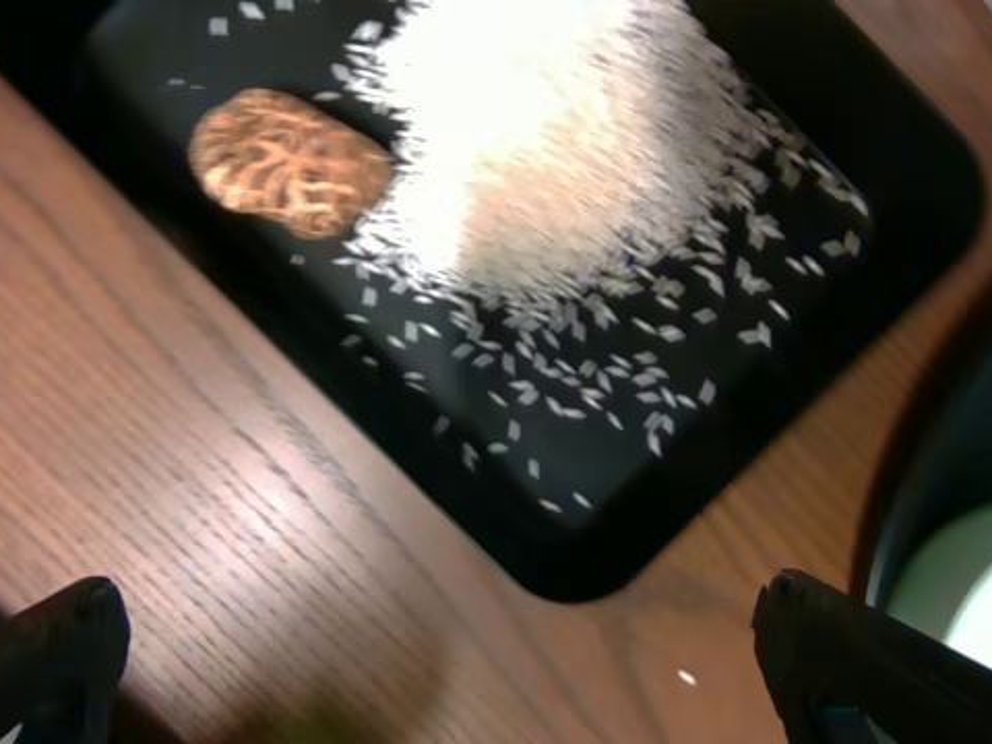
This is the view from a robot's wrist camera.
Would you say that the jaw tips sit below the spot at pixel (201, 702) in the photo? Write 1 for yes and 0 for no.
0

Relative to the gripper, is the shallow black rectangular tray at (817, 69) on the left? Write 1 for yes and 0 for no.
0

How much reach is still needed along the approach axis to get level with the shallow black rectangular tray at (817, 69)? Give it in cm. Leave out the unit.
16.1

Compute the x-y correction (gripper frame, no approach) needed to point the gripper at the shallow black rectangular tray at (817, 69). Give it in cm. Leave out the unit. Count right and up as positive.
11.9, 6.6

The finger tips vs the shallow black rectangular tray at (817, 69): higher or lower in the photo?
lower

